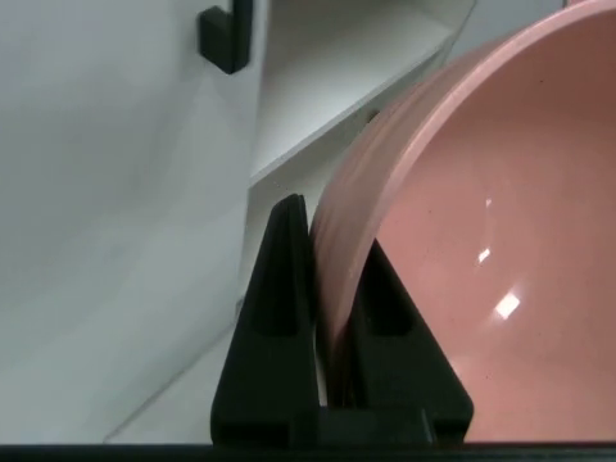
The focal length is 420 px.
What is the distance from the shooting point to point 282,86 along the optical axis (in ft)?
1.401

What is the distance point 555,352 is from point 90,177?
203mm

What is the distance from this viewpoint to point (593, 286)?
0.166 m

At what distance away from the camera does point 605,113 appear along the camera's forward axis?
14.4 centimetres

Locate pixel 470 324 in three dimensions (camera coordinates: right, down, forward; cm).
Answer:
(6.4, 3.7, 17.1)

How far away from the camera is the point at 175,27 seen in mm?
164

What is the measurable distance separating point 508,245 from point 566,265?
0.022 meters

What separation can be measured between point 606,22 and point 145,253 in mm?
243

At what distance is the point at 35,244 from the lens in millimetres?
181

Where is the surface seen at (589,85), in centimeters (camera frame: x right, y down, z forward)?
(8.8, -4.5, 13.6)

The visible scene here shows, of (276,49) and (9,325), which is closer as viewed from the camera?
(9,325)

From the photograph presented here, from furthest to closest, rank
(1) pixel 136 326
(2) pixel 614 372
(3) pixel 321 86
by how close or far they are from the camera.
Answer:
(3) pixel 321 86
(1) pixel 136 326
(2) pixel 614 372

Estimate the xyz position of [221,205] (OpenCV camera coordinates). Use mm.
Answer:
(-63, -18, 300)

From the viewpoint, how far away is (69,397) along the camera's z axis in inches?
12.39

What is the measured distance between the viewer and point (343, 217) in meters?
0.093

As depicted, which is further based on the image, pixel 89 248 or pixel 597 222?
pixel 89 248

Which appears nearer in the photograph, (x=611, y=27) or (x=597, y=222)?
(x=611, y=27)

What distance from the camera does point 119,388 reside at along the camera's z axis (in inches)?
15.24

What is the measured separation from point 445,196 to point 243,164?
160 mm

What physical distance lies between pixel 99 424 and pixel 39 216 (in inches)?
12.94

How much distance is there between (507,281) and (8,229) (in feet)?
0.666

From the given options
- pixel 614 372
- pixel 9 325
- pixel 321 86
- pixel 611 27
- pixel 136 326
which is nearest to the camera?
pixel 611 27

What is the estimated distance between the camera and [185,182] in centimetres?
24.4
